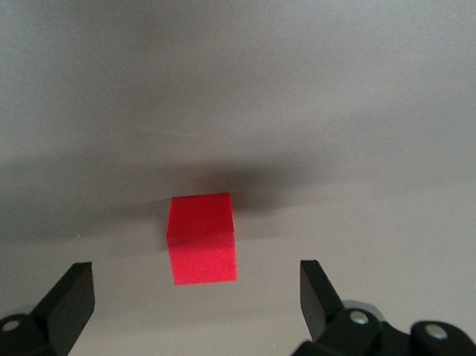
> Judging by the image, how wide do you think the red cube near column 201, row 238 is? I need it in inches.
1.3 inches
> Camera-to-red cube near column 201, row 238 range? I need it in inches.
7.0 inches
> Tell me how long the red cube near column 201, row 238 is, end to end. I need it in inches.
1.9 inches
